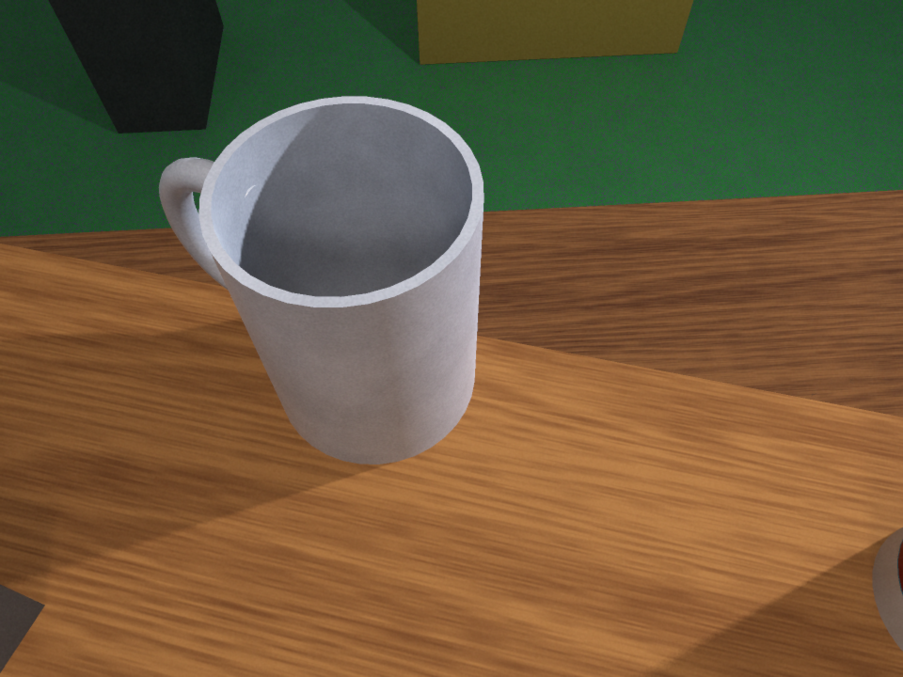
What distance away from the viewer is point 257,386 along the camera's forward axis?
0.259 metres

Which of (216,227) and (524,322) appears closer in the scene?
(216,227)

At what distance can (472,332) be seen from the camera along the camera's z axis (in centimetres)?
21.6

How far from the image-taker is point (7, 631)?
8.10 inches

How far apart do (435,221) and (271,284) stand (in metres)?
0.058

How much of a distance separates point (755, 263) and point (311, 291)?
17.9 centimetres

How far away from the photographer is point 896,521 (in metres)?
0.232

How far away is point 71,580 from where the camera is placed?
0.730 ft

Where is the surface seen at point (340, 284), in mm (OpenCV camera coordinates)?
(-42, -20, 265)

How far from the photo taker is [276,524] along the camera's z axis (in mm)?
232

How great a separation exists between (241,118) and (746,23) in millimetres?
1165

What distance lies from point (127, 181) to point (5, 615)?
1.332m

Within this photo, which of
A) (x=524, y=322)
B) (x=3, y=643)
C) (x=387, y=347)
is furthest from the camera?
(x=524, y=322)

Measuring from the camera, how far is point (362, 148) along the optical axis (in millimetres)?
211

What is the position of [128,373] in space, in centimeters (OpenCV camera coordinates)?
(-12.1, 1.3, 26.2)

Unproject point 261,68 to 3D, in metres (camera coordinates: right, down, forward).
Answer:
(-0.421, -0.597, 1.550)

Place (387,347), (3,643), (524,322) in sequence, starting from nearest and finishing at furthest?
(387,347), (3,643), (524,322)

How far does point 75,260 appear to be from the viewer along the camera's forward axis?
0.952 ft

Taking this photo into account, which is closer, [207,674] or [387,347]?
[387,347]

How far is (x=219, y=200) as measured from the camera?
0.606 ft

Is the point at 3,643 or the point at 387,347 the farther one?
the point at 3,643

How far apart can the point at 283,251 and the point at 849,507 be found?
0.206 metres

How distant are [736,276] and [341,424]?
0.566 ft
